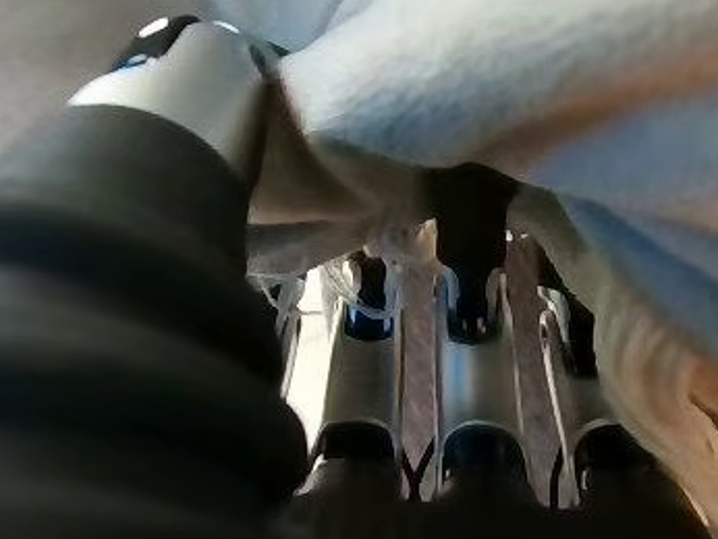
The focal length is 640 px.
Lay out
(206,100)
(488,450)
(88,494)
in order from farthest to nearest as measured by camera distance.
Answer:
(488,450) → (206,100) → (88,494)

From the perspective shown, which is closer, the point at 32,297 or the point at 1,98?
the point at 32,297

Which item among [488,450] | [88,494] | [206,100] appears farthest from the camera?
[488,450]

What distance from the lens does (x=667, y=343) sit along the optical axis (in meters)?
0.091

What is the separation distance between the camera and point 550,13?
0.069 m

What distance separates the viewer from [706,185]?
0.227 feet

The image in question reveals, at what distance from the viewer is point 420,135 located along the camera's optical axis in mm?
82

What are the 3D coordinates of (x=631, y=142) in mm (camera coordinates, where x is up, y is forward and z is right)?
(15, 72, 32)

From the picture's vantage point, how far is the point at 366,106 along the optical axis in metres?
0.084

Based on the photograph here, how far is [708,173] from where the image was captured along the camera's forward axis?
0.068 metres

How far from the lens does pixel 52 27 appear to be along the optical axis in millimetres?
119

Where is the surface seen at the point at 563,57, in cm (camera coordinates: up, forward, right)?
(2.4, 6.8, 2.3)

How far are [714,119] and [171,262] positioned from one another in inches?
2.22

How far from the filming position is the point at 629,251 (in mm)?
86

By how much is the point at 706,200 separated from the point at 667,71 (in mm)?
16

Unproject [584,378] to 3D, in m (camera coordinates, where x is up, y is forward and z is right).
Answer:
(-0.017, 0.105, 0.036)

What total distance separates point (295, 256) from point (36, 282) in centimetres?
6.0

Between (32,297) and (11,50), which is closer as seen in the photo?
(32,297)

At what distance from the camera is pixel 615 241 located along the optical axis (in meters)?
0.087

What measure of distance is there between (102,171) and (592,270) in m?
0.071

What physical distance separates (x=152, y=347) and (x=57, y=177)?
0.016 meters

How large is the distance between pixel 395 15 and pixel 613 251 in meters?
0.045

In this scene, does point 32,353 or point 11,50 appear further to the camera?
point 11,50
